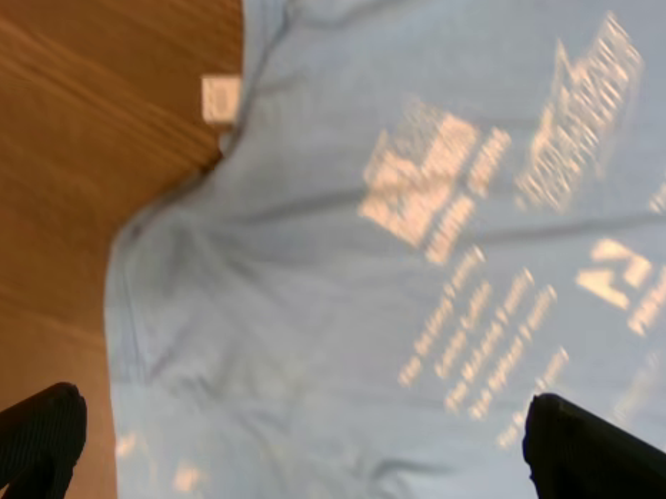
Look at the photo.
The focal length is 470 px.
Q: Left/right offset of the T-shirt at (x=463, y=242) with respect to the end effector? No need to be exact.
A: 4in right
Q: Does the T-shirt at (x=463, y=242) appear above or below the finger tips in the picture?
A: above
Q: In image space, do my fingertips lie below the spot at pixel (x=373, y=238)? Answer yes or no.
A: yes
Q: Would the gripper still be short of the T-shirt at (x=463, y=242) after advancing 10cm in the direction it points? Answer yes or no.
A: yes
